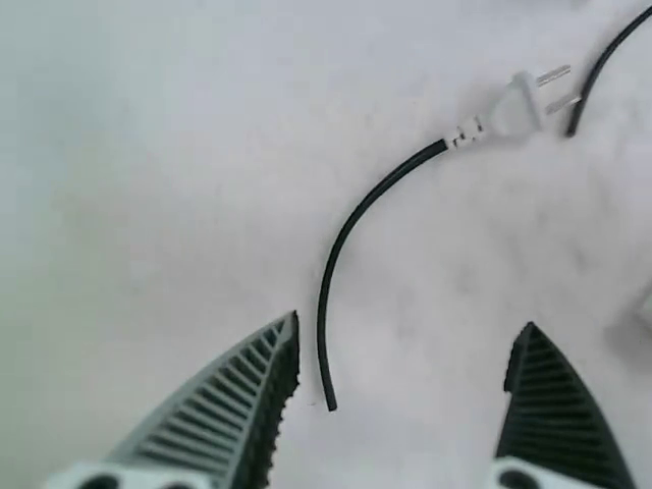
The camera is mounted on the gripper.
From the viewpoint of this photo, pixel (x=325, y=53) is 20.5 centimetres away.
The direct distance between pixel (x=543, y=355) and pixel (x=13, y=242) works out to 22.1 centimetres.
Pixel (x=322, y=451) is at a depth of 18.8 centimetres.
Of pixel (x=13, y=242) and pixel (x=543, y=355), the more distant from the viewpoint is pixel (x=13, y=242).
